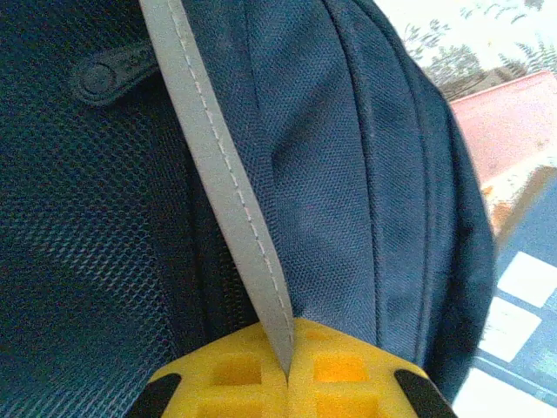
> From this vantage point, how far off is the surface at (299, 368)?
2.6 inches
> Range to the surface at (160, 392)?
2.3 inches
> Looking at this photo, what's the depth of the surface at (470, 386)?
13.7 inches
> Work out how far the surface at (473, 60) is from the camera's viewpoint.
14.3 inches
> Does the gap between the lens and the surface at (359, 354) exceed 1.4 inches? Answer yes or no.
yes
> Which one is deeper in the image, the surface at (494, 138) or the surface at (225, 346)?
the surface at (494, 138)
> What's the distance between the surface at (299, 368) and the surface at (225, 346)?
0.7 inches
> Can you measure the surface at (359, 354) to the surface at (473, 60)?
15.7 inches
